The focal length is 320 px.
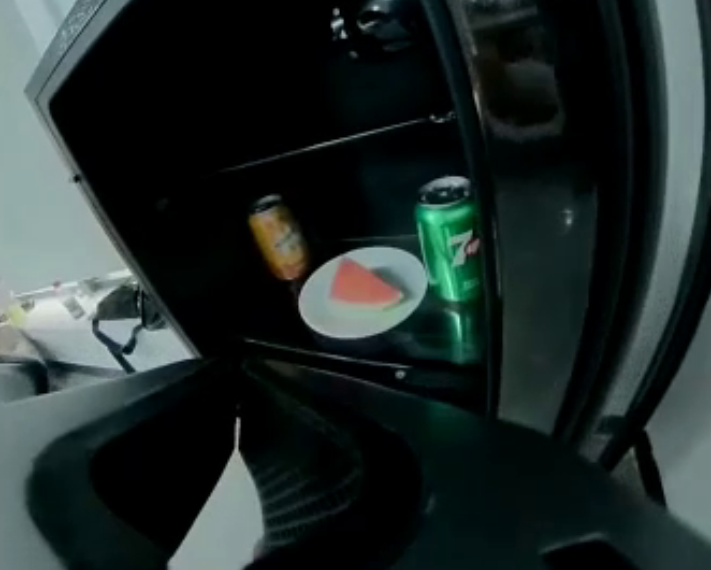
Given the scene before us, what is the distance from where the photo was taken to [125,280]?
3.452ft

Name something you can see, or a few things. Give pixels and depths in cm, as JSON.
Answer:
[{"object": "plate", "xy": [364, 293], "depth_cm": 39.0}]

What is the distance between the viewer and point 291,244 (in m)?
0.44

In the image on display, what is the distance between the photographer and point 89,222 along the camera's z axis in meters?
0.85

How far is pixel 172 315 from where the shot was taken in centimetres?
34.8

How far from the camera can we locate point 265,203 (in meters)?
0.42

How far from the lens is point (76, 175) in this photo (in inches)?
8.81

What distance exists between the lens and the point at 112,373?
4.348ft
